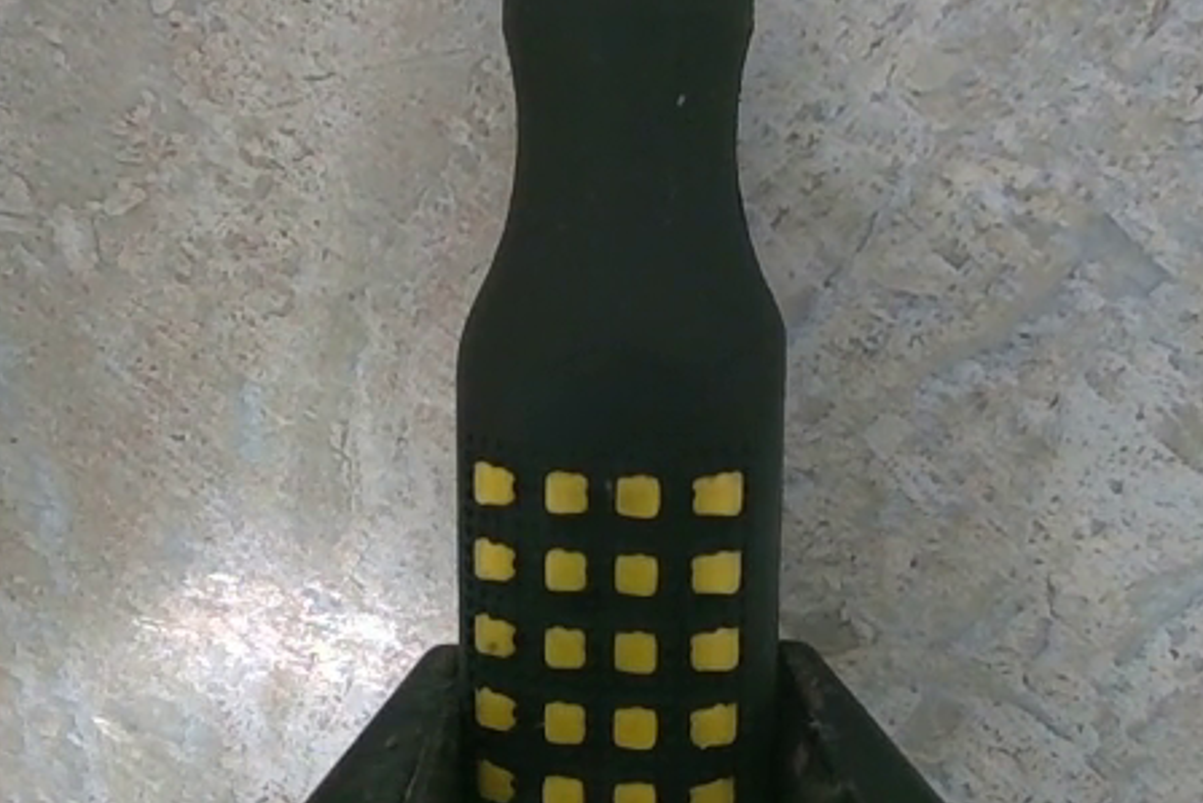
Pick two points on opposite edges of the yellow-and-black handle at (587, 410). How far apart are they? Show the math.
Real size ≈ 2.4 cm
Edge pixels: (460, 410), (782, 410)
Size in pixels = 782 − 460 = 322 px
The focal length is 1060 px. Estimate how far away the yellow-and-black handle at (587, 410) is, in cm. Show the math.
Distance from the camera = focal length × real size ÷ size in pixels = 1060 × 2.4 ÷ 322 = 7.9 cm
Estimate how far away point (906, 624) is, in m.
0.10
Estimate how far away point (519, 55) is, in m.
0.08
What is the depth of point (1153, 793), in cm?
9.7
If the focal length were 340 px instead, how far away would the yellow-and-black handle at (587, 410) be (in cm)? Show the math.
Distance from the camera = focal length × real size ÷ size in pixels = 340 × 2.4 ÷ 322 = 2.5 cm
